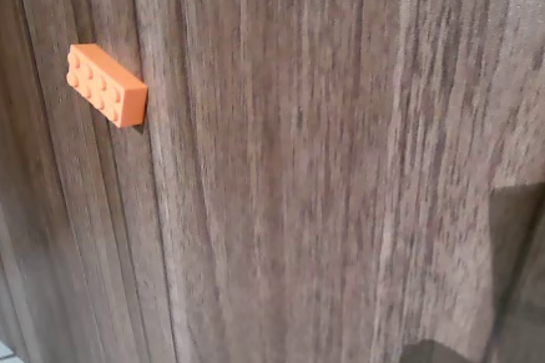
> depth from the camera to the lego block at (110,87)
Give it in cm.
16.0 centimetres
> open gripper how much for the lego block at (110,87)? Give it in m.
0.018 metres
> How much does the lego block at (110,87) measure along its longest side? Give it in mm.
37 millimetres
